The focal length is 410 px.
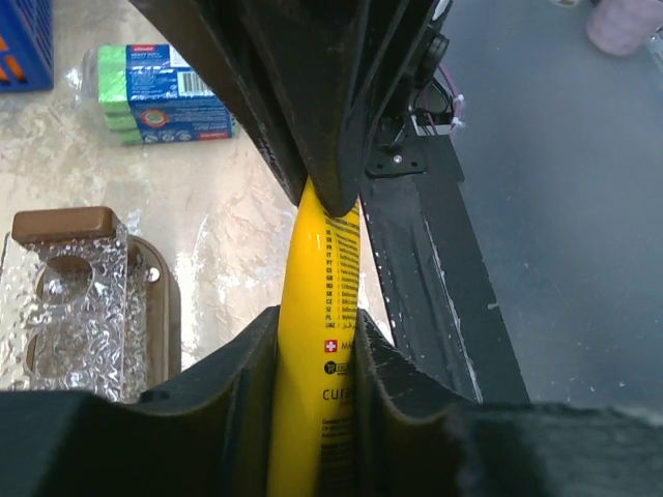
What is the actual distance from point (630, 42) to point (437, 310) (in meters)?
0.522

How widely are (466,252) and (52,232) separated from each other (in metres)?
0.358

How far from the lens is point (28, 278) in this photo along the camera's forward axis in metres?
0.258

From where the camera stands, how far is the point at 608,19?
574 mm

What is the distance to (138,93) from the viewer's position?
36.6 centimetres

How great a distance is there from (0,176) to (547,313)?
55.0 cm

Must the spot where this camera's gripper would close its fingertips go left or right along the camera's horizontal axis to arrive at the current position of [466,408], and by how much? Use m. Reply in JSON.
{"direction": "right", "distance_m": 0.019}

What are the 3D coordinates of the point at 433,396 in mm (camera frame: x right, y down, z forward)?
(17, 26, 73)

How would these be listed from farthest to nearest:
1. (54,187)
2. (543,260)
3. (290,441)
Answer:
(543,260) > (54,187) > (290,441)

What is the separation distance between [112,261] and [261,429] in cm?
22.3

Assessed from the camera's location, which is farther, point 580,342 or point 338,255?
point 580,342

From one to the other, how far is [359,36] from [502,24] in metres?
0.652

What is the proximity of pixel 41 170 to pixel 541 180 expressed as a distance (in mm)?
536

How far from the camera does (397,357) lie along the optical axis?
97 millimetres

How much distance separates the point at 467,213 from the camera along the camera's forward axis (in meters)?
0.440

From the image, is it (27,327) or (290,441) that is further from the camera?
(27,327)

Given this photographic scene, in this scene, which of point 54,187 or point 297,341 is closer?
point 297,341

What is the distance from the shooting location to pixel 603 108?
54.5cm

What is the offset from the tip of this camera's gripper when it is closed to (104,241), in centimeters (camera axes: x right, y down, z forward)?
(-15.2, -3.1, 12.6)

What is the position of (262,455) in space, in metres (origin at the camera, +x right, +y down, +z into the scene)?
(-0.019, 0.050, 0.099)

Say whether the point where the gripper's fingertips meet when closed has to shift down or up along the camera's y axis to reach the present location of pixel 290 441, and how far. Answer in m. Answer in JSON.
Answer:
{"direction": "down", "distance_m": 0.025}

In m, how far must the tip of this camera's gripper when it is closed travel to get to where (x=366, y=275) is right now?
0.253

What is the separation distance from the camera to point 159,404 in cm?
6.6

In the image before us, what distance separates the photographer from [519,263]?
42.3 cm

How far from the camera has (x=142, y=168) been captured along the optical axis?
16.07 inches

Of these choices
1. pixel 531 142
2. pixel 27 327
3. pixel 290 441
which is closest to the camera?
pixel 290 441

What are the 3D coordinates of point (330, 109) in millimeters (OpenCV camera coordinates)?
(-1, -26, 74)
